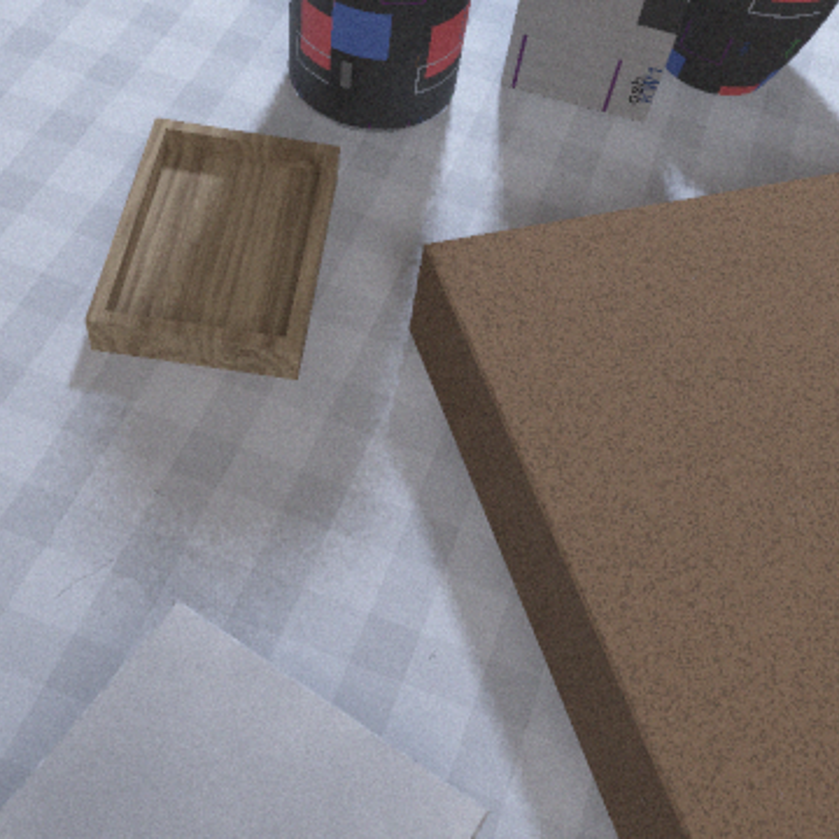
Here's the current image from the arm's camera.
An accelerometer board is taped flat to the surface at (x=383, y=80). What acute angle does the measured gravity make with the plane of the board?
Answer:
0 degrees
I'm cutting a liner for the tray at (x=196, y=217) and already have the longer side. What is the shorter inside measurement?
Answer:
5 cm
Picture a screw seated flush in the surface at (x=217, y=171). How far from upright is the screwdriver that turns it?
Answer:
2 degrees
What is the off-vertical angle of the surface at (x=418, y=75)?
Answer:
0 degrees
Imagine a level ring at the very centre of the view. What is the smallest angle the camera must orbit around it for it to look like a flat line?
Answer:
56 degrees
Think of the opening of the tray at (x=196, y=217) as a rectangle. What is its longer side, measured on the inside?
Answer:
7 cm
